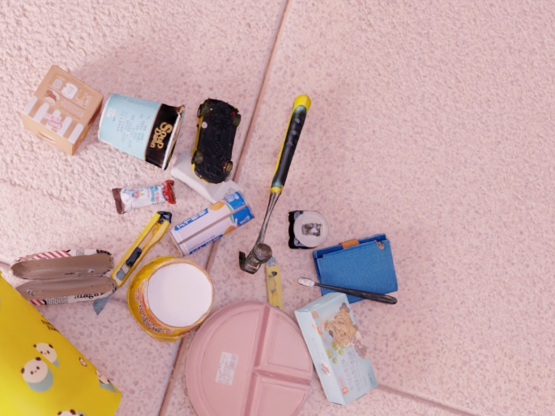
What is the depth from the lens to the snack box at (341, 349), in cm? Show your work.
Edge pixels: (317, 298), (356, 399)
Real span across the view ≈ 17.8 cm
Span in the image = sqrt((356 - 317)^2 + (399 - 298)^2) = 108 px
Focal length ≈ 740 px
Distance = focal length * real span / span in the image = 740 * 17.8 / 108 = 122.0 cm
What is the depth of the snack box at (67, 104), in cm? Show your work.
Edge pixels: (80, 80), (44, 138)
Real span across the view ≈ 10.8 cm
Span in the image = sqrt((80 - 44)^2 + (138 - 80)^2) = 68 px
Distance = focal length * real span / span in the image = 740 * 10.8 / 68 = 117.5 cm
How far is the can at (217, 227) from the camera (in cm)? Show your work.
Edge pixels: (175, 244), (247, 203)
Real span across the view ≈ 13.3 cm
Span in the image = sqrt((247 - 175)^2 + (244 - 203)^2) = 83 px
Distance = focal length * real span / span in the image = 740 * 13.3 / 83 = 118.6 cm
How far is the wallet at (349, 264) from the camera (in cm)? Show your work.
Edge pixels: (314, 264), (394, 264)
Real span across the view ≈ 13.6 cm
Span in the image = 394 - 314 = 80 px
Distance = focal length * real span / span in the image = 740 * 13.6 / 80 = 125.8 cm
